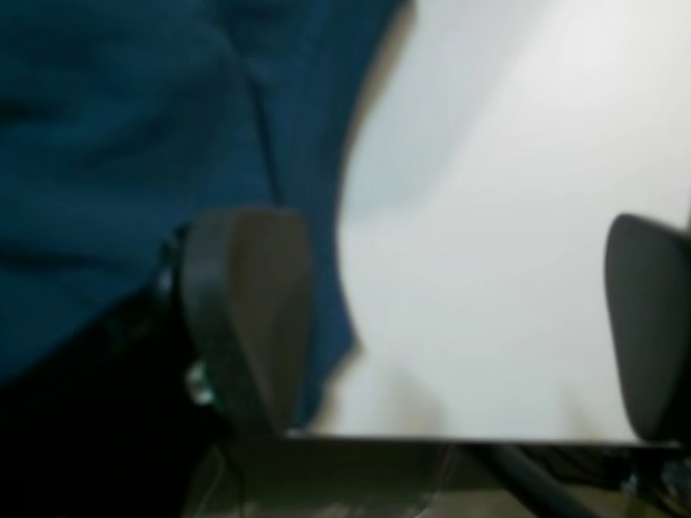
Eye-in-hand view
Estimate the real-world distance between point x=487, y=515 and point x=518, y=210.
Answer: Just about 127 centimeters.
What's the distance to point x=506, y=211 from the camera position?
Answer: 24 centimeters.
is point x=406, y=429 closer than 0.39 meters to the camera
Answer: yes
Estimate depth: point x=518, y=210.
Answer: Depth: 24 centimeters.
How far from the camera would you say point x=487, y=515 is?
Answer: The depth is 129 centimeters.
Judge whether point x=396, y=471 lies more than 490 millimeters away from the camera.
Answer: yes
